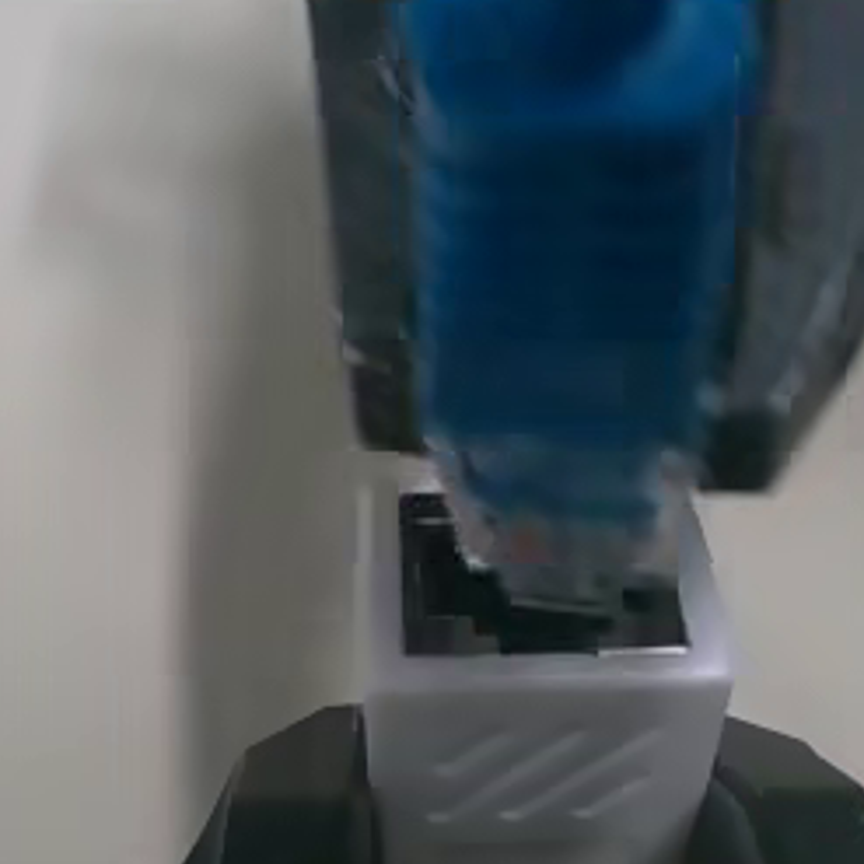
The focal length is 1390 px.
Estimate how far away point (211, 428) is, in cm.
15.0
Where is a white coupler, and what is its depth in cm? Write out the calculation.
Location: (543, 799)
Edge pixels: (366, 742), (712, 764)
Apparent size = √((712 - 366)² + (764 - 742)²) = 347 px
Real size ≈ 2.0 cm
Depth = focal length · real size / apparent size = 1390 · 2.0 / 347 = 8.0 cm
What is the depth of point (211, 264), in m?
0.17
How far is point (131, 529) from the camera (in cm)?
13.9
